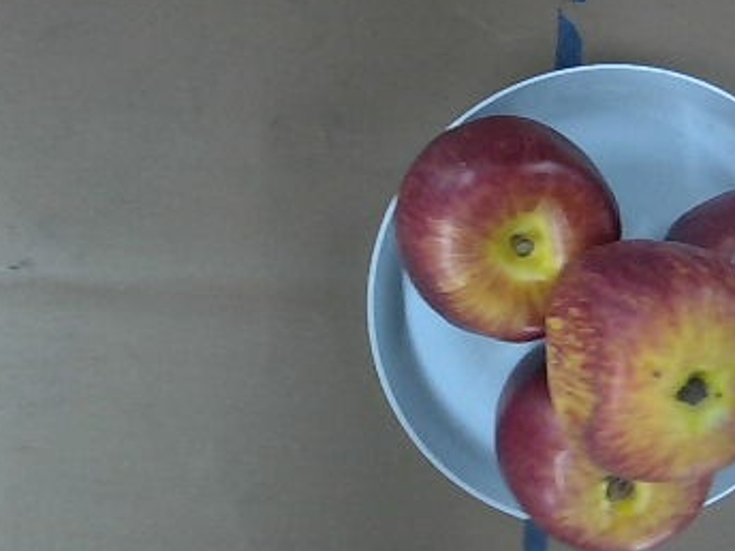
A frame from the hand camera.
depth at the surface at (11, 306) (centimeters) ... 40.1
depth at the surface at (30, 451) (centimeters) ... 41.3
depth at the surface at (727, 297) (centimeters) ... 26.9
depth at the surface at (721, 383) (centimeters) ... 26.8
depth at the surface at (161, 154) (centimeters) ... 38.8
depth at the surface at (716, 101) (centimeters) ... 36.3
